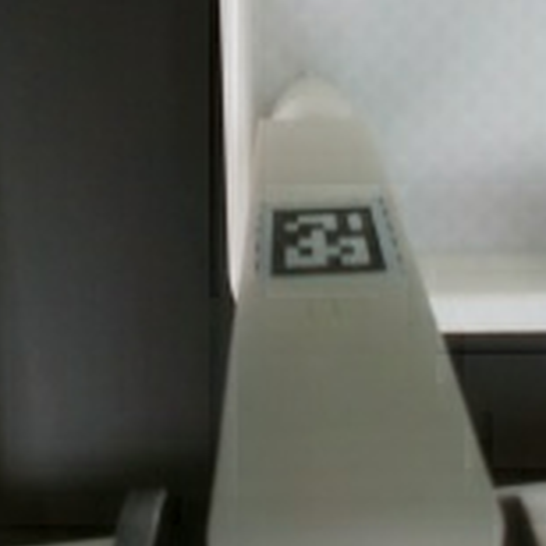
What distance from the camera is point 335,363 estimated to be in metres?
0.085

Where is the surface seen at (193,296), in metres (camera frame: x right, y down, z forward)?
(-0.028, 0.005, 0.201)

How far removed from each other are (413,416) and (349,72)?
0.382 ft

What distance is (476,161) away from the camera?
0.184 m

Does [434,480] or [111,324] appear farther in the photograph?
[111,324]

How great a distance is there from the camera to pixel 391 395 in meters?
0.079

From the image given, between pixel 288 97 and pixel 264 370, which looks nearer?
pixel 264 370

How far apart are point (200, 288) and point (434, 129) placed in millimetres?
87

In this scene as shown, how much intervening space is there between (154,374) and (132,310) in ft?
0.050

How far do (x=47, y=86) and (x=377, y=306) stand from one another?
140 mm

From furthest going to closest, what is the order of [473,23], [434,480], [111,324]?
[111,324], [473,23], [434,480]

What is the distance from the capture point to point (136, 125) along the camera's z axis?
0.192m

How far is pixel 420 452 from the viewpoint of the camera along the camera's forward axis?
2.82 inches

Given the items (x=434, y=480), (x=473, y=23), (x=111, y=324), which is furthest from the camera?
(x=111, y=324)

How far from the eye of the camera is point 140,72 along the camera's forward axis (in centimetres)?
18.8

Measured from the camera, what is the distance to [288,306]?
0.095m

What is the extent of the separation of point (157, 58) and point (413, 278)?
0.116 m

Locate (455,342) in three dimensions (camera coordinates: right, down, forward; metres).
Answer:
(0.065, 0.014, 0.198)

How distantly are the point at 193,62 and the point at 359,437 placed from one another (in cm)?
13.0

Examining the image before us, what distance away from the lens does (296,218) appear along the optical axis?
11.1 centimetres

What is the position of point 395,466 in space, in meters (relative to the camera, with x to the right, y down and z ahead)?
(0.015, 0.014, 0.070)

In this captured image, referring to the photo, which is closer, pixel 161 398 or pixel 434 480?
pixel 434 480

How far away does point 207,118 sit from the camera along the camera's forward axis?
0.621 ft
